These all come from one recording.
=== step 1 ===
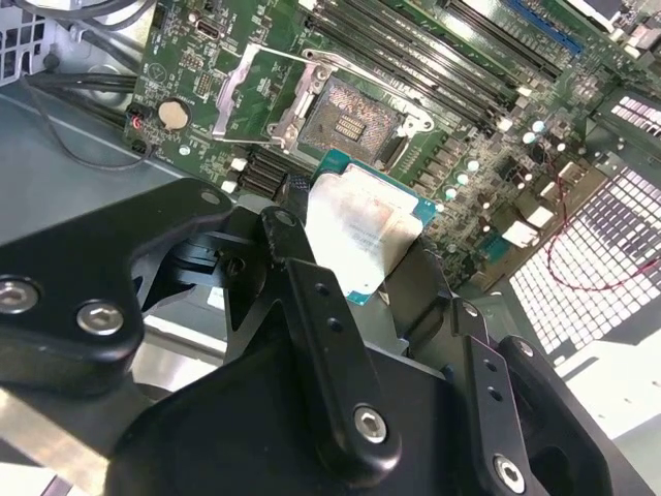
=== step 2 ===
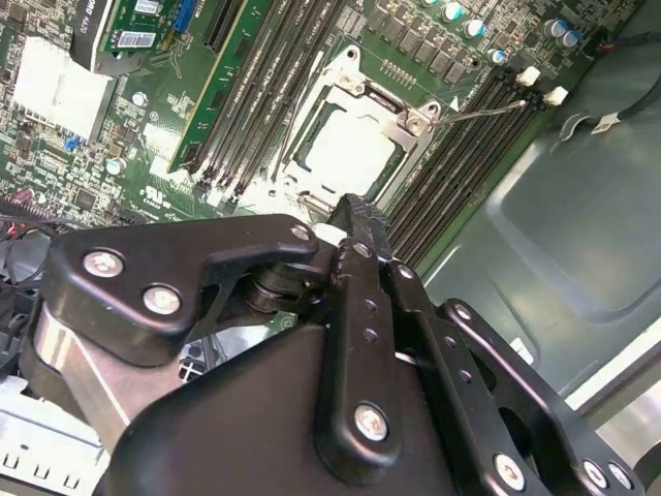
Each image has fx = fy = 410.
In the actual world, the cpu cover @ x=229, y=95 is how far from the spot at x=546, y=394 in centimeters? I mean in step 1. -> 26.0 centimetres
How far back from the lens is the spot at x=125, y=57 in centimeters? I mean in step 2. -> 18.9 centimetres
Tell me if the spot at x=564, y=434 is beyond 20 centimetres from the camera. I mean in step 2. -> no
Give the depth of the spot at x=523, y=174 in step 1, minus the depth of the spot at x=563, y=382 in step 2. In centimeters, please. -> 15.1 centimetres
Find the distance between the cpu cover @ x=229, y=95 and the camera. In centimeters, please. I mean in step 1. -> 28.1 centimetres
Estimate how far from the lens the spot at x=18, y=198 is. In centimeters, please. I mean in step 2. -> 26.0 centimetres
